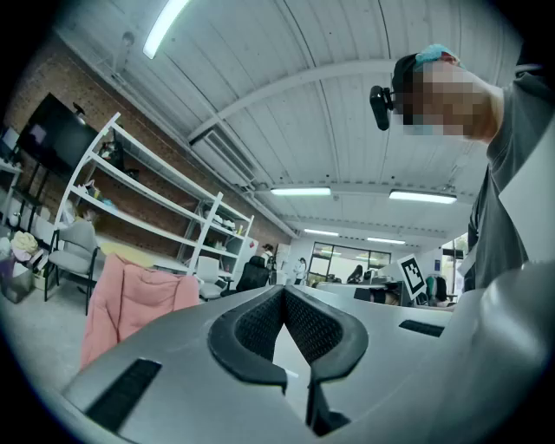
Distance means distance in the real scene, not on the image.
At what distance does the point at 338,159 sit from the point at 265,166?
4.630 ft

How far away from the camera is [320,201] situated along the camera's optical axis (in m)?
3.209

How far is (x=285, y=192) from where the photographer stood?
2.560 metres

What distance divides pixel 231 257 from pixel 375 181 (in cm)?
323.0

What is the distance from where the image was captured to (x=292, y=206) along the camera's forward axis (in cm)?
398.2

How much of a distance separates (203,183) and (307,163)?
2101 mm

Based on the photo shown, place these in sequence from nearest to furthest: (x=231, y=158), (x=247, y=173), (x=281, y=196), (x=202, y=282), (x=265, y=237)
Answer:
(x=202, y=282) → (x=231, y=158) → (x=247, y=173) → (x=281, y=196) → (x=265, y=237)

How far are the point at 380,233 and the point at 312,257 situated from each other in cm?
294.5

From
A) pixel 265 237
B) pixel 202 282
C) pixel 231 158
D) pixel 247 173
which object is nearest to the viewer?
pixel 202 282

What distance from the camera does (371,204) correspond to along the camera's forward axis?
2.624 metres

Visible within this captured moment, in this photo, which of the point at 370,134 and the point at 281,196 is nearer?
the point at 370,134

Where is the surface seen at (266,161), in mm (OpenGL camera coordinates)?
(-268, 1163, -2403)

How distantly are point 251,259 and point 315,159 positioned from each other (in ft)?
7.000

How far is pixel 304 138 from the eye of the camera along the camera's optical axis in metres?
1.697

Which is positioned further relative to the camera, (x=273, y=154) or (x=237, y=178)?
(x=237, y=178)

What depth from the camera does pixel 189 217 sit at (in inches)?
87.02

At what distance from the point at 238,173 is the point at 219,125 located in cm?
96.6

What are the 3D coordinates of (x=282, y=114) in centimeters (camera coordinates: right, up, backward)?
(2.3, 139.1, -143.2)

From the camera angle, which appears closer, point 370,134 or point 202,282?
point 370,134

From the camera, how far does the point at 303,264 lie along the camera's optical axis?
4942mm

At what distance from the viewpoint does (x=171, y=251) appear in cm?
197.2

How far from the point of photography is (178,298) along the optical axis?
26.20 inches

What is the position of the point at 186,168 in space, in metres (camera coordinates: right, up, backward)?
(-1.792, 1.008, -2.080)
